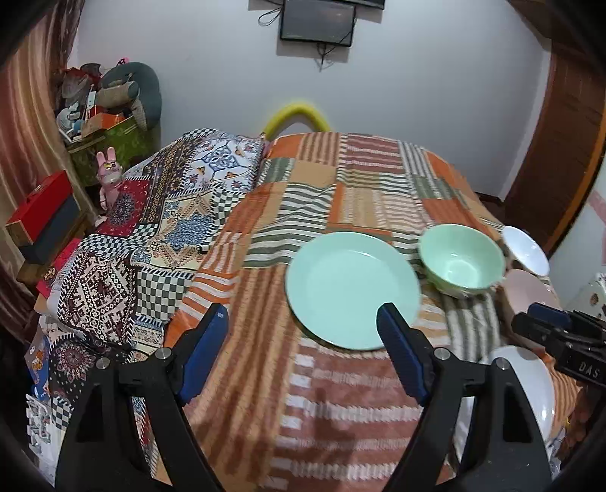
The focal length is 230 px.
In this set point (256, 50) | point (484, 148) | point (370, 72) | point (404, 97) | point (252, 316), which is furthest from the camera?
point (484, 148)

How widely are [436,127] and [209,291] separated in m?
1.762

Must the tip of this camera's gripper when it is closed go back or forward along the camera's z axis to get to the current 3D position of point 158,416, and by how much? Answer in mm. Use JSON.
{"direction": "back", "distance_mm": 88}

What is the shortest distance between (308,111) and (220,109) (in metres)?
0.550

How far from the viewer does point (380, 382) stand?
0.217 metres

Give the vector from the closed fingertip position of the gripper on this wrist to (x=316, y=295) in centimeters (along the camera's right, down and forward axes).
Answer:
(1.7, 3.0, 16.6)

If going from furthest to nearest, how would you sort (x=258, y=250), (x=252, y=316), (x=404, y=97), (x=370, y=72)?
1. (x=404, y=97)
2. (x=370, y=72)
3. (x=258, y=250)
4. (x=252, y=316)

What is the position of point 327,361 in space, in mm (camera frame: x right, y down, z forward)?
(27, 131, 238)

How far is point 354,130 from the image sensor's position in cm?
137.8

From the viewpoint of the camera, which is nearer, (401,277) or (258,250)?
(401,277)

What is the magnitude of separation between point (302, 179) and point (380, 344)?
0.439 metres

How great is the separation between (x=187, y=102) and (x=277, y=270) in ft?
4.630

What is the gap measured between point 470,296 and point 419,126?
151.6cm

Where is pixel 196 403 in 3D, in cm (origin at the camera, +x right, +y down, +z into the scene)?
(-12.2, 18.0, 19.8)

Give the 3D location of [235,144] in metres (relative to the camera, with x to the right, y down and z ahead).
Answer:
(-0.202, -0.301, 0.627)

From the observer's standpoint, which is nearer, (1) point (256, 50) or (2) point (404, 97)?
(1) point (256, 50)

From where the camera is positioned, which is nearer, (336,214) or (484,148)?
(336,214)

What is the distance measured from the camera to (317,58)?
102.8cm

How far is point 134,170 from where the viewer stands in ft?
1.905

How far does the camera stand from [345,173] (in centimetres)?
61.1

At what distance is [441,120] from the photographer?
4.253 ft

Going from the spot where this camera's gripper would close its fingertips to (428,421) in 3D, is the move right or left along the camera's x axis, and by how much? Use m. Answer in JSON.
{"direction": "right", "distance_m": 0.034}

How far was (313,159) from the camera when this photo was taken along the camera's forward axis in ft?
2.128

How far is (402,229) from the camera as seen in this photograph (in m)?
0.396

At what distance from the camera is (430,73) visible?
1.051 m

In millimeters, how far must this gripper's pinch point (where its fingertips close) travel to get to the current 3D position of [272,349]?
143

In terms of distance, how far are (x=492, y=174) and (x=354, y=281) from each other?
2293 mm
